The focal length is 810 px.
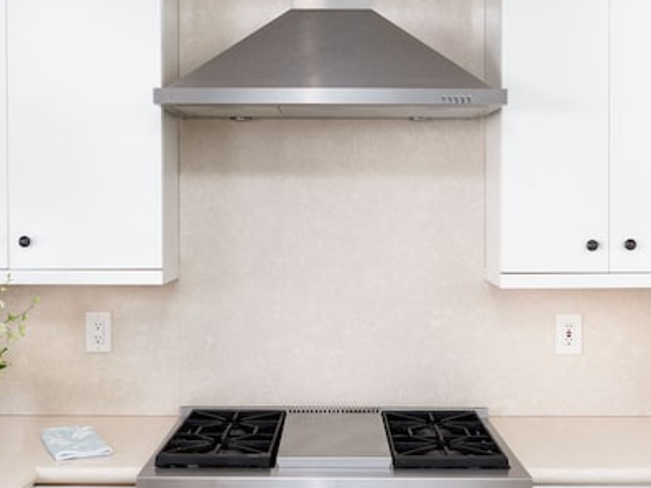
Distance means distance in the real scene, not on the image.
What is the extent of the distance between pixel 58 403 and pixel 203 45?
1.19 meters

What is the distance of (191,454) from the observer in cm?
200

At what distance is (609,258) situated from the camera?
7.23 feet

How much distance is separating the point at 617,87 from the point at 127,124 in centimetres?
133

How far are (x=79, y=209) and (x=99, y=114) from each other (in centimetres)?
26

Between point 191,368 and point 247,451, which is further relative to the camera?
point 191,368

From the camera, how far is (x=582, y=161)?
2195 millimetres

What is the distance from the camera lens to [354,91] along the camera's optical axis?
6.61ft

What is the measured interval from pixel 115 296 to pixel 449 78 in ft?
4.00

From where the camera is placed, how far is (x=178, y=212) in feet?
8.21

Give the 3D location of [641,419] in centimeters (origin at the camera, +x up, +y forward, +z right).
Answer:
(-53, 247, 96)

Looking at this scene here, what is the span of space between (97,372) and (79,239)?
525mm

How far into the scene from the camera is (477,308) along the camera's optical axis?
2.51m

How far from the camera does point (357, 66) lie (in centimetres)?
208

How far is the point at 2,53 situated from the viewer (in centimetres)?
218

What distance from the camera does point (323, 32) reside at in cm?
217

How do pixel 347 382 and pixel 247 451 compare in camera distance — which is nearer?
pixel 247 451

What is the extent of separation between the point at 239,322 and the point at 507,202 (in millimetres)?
892

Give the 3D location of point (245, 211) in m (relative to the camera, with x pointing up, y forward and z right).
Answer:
(0.10, 2.51, -0.25)

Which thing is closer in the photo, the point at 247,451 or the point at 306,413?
the point at 247,451

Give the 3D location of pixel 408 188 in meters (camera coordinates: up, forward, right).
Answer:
(0.17, 2.50, 0.26)
